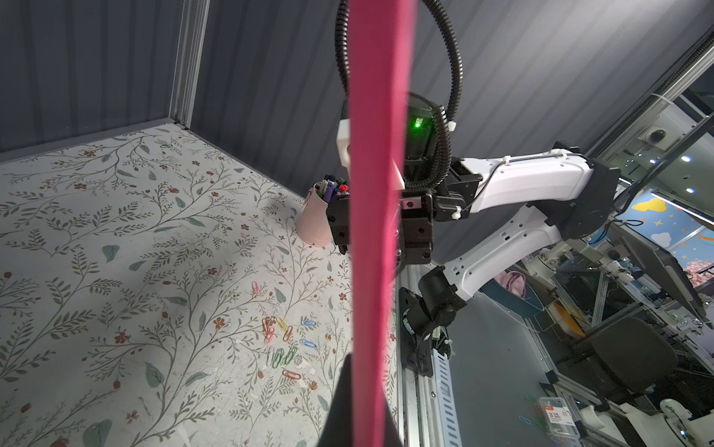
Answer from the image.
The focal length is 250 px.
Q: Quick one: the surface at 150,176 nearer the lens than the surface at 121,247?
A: no
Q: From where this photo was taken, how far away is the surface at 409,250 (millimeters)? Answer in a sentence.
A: It's 249 millimetres away.
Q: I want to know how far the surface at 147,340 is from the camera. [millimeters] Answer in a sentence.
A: The depth is 314 millimetres.
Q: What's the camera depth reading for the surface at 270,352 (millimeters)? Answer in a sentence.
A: That's 379 millimetres.
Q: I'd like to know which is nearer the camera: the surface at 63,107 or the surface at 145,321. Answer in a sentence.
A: It's the surface at 145,321.
